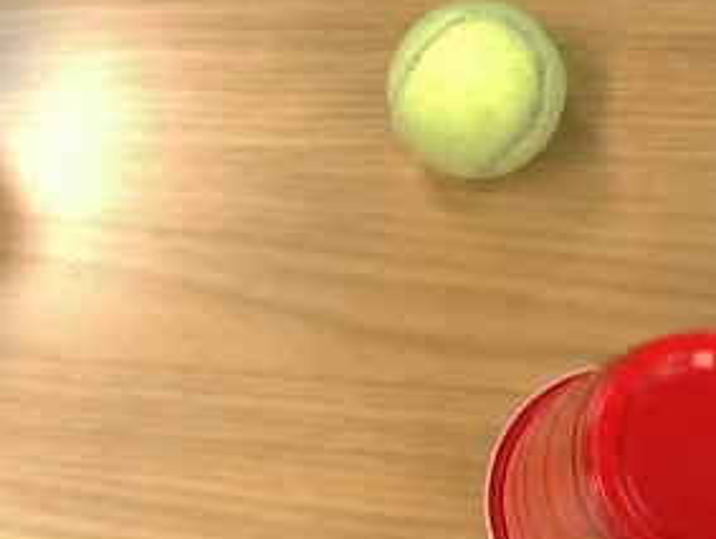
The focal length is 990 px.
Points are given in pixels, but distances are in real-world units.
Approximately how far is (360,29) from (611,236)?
135 millimetres

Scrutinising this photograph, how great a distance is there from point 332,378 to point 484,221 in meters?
0.084

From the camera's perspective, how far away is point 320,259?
0.379 meters

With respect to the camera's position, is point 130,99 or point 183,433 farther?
point 130,99

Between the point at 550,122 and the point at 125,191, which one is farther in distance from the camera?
the point at 125,191

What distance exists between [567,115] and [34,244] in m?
0.218

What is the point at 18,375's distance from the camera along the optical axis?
371 mm

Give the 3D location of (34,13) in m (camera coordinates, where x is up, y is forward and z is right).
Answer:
(0.111, 0.424, -0.140)

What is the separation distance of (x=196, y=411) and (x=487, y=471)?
0.108m

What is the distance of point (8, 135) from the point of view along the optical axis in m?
0.405

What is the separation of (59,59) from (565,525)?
0.284 m

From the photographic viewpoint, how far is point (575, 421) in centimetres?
25.5

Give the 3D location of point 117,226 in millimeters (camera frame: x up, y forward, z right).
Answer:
(17, 389, -95)

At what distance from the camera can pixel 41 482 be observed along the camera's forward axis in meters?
0.358

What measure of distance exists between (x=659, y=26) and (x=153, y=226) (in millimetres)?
222

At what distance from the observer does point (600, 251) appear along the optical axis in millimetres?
373

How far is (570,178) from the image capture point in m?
0.384

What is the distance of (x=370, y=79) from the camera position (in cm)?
40.3

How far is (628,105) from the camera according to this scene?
39.3 centimetres

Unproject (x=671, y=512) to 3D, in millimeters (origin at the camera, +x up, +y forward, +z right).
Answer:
(-57, 230, 74)

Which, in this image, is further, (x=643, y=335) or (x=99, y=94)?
(x=99, y=94)
